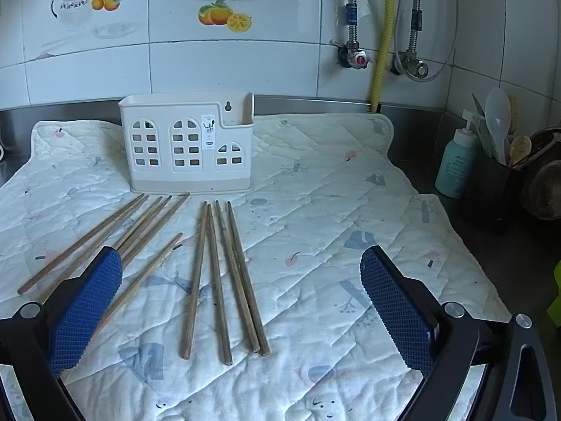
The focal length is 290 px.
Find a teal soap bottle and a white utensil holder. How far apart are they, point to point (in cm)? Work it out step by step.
Teal soap bottle: at (460, 151), depth ≈ 40.9 cm
White utensil holder: at (190, 142), depth ≈ 41.1 cm
Difference in the image plane ≈ 45.8 cm
Depth difference = 41.1 − 40.9 = 0.2 cm
Straight-line distance = √(difference in the image plane² + depth difference²) = √(45.8² + 0.2²) = 45.8 cm
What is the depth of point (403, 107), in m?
0.539
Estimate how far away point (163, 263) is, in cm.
31.2
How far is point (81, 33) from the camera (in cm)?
50.6
